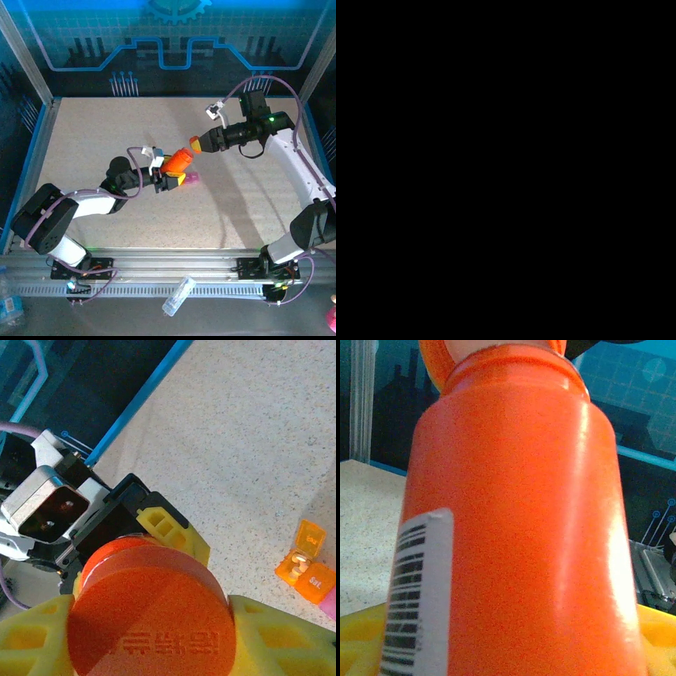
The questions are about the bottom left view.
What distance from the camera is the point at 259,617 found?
7.8cm

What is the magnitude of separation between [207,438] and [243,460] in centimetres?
9.7

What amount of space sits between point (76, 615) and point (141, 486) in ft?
0.514

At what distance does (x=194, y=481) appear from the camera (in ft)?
1.605

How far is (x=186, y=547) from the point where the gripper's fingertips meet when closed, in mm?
92

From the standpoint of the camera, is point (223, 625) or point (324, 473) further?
point (324, 473)

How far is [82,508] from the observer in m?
0.187

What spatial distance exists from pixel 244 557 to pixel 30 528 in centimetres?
29.7

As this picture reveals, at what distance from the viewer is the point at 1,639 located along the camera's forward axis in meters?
0.067

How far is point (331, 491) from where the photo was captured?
13.64 inches

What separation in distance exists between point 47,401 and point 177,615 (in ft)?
2.334

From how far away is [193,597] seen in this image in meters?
0.076

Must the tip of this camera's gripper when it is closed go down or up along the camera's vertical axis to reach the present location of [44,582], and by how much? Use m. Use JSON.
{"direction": "down", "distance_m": 0.158}

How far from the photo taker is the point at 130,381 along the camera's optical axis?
717mm

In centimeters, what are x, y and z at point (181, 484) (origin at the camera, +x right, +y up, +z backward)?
(2.3, 4.4, -50.9)

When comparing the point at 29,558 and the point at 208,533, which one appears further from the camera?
the point at 29,558

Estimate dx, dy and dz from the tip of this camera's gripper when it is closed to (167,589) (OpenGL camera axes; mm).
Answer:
(5, 13, 17)

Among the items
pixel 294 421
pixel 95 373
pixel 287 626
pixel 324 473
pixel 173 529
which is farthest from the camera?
pixel 95 373

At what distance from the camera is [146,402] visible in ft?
2.222

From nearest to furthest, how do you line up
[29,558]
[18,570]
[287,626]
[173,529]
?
[287,626]
[173,529]
[29,558]
[18,570]

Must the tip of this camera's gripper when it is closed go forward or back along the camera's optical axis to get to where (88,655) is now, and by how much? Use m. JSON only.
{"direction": "back", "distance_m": 0.018}

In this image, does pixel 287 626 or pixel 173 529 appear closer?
pixel 287 626

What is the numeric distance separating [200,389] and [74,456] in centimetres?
46.2

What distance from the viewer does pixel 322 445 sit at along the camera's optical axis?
37.2cm

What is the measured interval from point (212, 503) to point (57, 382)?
0.483m

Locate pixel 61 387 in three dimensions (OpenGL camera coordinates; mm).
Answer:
(-258, 293, -647)

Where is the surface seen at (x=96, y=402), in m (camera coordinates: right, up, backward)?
(-0.188, 0.278, -0.708)
